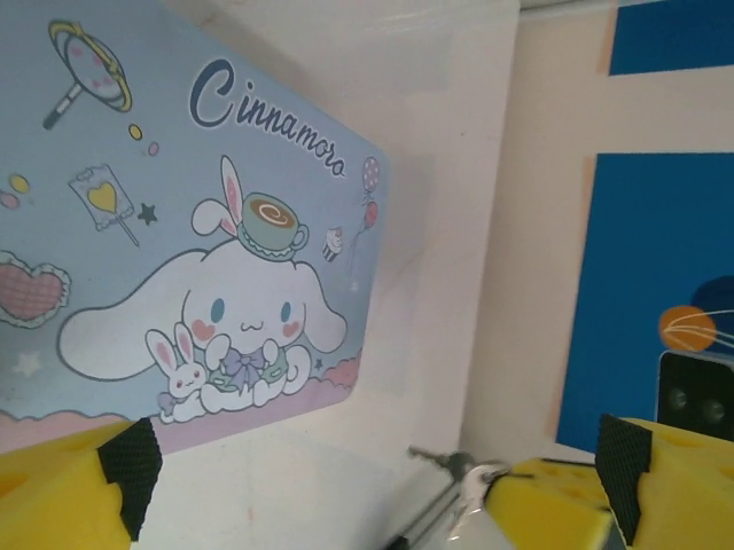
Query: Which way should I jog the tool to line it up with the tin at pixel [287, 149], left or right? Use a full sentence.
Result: Aligning the TCP with the tin at pixel [287, 149] requires a shift to the left.
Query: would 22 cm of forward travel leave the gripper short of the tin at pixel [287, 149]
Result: no
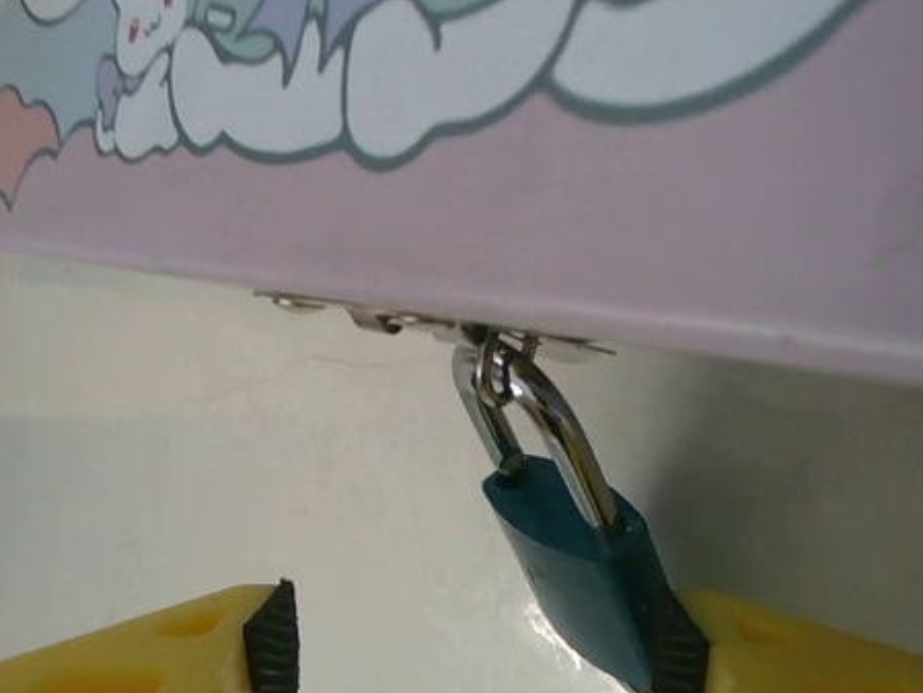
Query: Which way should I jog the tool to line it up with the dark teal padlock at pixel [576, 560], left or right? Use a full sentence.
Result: Aligning the TCP with the dark teal padlock at pixel [576, 560] requires a shift to the right.
